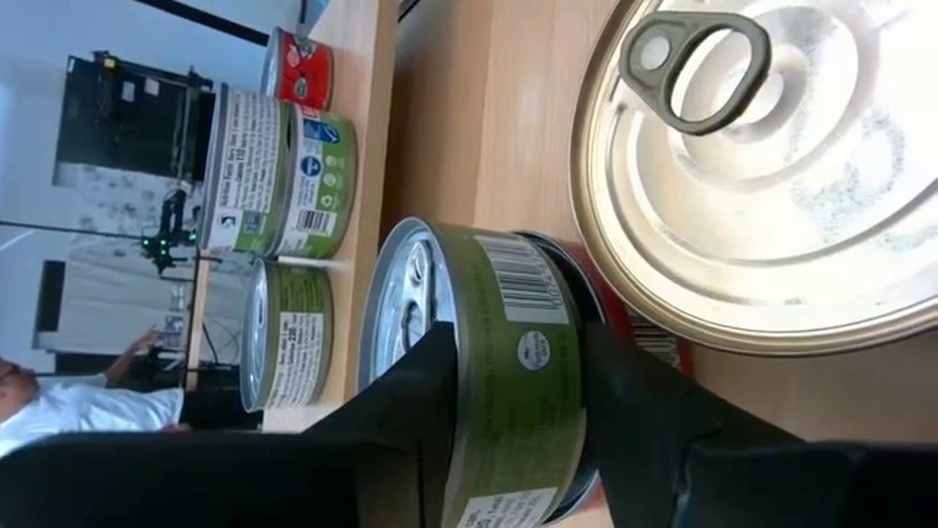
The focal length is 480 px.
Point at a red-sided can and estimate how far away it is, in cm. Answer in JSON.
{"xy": [298, 65], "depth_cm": 28.8}
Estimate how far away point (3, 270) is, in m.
3.01
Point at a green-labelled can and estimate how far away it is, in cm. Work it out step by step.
Location: (287, 314)
Edge pixels: (281, 407), (293, 268)
Size in the image = sqrt((293 - 281)^2 + (407 - 268)^2) = 140 px
Actual size ≈ 7.4 cm
Distance from the camera = focal length * actual size / size in the image = 480 * 7.4 / 140 = 25.4 cm
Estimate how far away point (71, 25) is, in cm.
295.8
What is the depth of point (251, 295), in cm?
27.9
